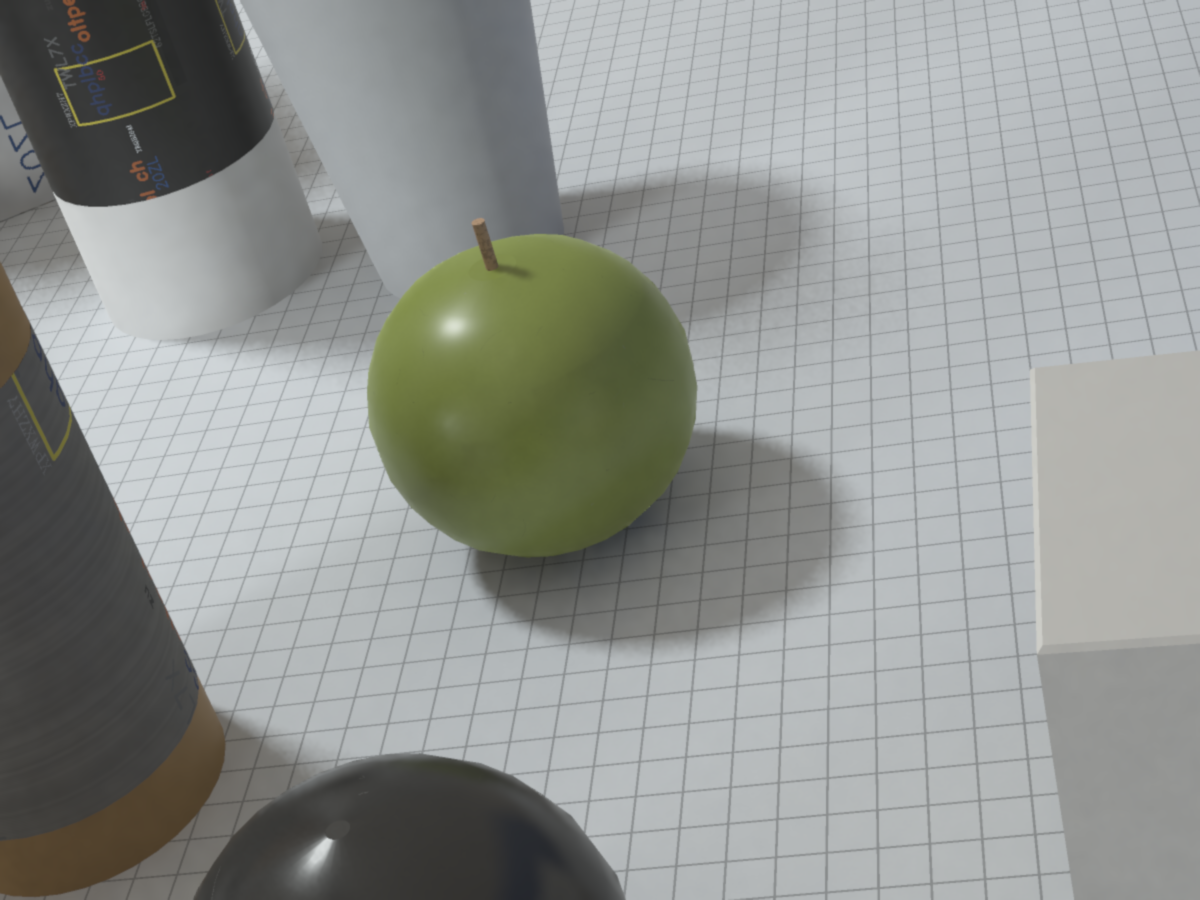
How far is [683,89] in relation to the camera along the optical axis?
1.856ft

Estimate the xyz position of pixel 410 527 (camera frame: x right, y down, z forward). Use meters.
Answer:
(-0.040, 0.016, 0.427)

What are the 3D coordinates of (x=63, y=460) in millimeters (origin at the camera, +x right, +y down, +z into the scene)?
(-89, 2, 334)

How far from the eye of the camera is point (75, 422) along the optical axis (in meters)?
0.344

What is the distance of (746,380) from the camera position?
442 mm

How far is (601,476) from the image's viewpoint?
376 mm

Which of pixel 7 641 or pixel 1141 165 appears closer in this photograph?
pixel 7 641

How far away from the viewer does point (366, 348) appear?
49.2 cm

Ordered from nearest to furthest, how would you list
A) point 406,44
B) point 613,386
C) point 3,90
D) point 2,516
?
point 2,516, point 613,386, point 406,44, point 3,90

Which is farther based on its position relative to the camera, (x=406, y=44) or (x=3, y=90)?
(x=3, y=90)

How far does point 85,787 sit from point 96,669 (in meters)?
0.022

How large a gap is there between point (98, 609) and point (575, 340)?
0.321 ft

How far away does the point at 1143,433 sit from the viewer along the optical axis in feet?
0.923

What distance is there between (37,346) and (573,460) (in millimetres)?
98

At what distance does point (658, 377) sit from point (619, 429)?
1.4cm

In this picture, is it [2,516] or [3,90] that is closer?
[2,516]

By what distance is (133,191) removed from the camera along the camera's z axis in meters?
0.493

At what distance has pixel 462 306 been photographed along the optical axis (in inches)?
14.86

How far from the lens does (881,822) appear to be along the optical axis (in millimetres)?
329

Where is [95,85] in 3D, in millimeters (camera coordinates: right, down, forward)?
(-119, -86, 477)

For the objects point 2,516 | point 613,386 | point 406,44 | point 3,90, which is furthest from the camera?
point 3,90

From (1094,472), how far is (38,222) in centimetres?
40.3

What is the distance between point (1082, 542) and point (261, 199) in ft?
0.970
